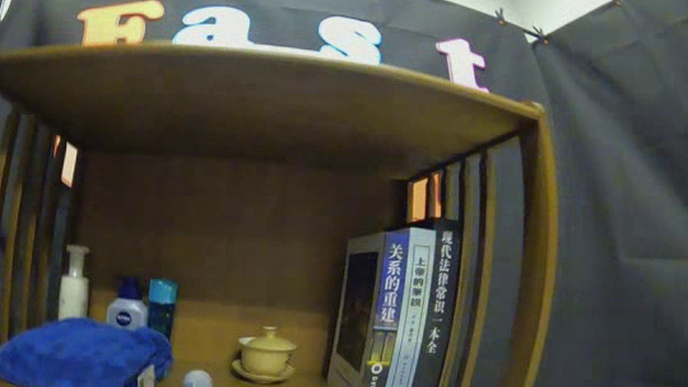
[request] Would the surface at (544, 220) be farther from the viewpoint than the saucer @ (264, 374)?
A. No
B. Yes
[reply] A.
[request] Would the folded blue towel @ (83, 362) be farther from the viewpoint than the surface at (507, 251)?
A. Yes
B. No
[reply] B.
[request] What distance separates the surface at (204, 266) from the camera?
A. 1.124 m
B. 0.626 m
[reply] B.
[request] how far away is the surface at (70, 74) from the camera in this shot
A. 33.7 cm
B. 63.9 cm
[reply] A.
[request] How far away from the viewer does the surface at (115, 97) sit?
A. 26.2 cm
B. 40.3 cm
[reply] B.
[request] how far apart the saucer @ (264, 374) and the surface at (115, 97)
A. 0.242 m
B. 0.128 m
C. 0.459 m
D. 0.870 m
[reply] C.
